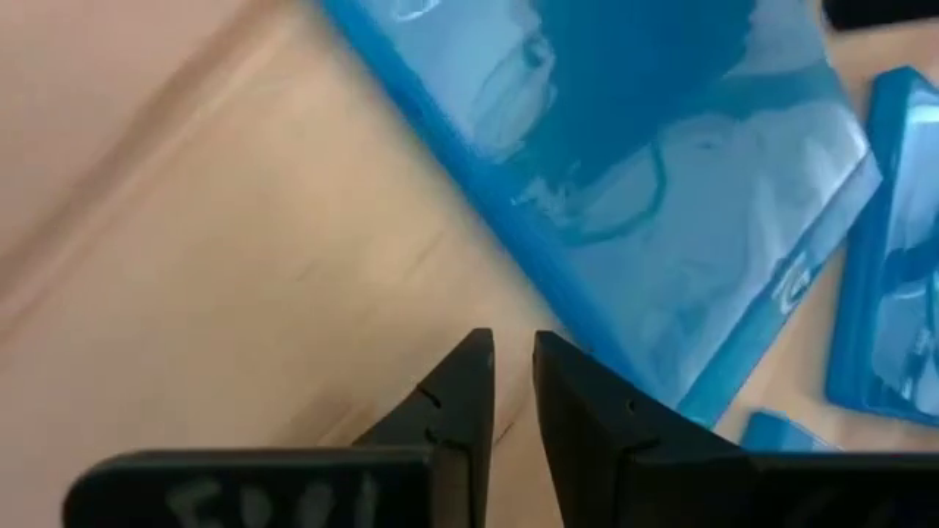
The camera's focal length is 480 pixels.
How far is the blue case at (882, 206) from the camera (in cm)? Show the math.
Real size ~ 13.9 cm
Opposite edges: (882, 75), (882, 412)
Size in pixels = 412 - 75 = 337 px
Depth = focal length * real size / size in pixels = 480 * 13.9 / 337 = 19.8 cm
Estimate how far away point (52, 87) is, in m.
0.089
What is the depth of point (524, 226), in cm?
12.0
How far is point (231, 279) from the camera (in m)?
0.103
